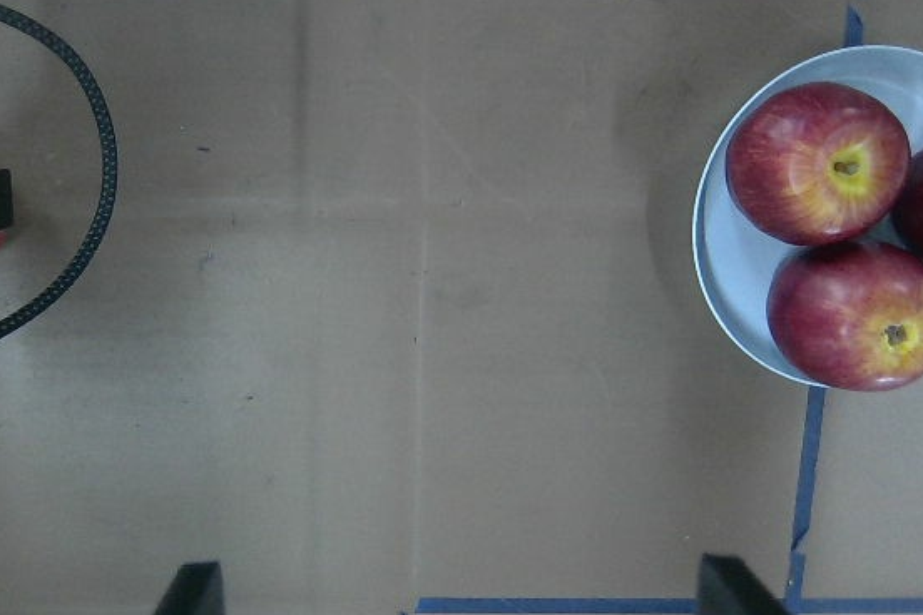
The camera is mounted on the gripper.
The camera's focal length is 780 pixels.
the darker apple at pixel column 846, row 301 left or right of hand ... Right
end effector approach distance the darker apple at pixel column 846, row 301 ... 0.22 m
vertical error from the gripper's centerline to the darker apple at pixel column 846, row 301, wrist view ... Up: 0.03 m
